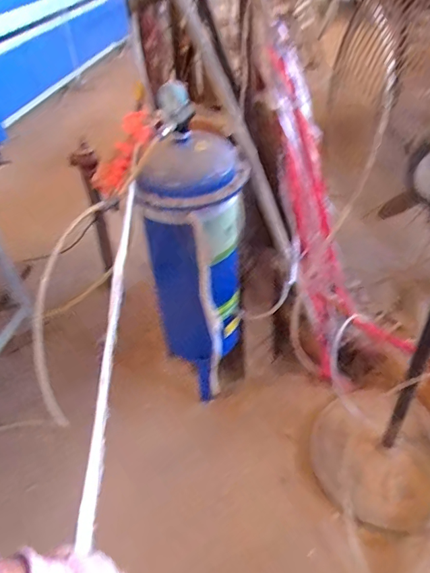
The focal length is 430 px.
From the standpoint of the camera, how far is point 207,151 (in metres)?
1.055

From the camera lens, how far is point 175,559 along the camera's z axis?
1.230 metres

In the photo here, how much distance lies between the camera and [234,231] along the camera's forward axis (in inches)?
45.66

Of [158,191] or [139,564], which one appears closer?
[158,191]

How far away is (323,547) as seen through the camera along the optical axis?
116.9 cm

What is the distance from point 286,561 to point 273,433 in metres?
0.354

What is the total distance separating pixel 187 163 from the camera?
103.8 cm

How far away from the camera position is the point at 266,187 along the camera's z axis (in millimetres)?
1316

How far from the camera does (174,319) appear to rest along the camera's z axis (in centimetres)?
149.3

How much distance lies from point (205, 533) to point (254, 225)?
947 millimetres

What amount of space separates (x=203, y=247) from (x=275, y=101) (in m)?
0.444

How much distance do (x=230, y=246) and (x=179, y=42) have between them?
656 mm

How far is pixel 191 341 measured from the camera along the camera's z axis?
1.508 metres

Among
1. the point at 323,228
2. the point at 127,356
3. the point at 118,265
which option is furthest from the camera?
the point at 127,356

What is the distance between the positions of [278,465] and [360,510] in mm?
268

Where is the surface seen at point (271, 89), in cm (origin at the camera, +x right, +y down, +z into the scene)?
(14.8, -51.6, 113.9)

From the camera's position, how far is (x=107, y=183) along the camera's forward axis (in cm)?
126.5

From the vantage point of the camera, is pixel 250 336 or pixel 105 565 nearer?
pixel 105 565

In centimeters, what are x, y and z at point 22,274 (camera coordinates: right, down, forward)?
(-76.1, -4.7, 171.3)

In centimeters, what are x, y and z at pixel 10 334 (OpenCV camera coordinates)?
(-73.7, 17.1, 156.2)

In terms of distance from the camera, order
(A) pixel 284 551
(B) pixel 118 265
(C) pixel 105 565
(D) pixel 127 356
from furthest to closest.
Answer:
(D) pixel 127 356
(A) pixel 284 551
(B) pixel 118 265
(C) pixel 105 565

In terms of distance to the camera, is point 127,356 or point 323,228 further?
point 127,356

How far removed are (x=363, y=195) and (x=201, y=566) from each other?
1108mm
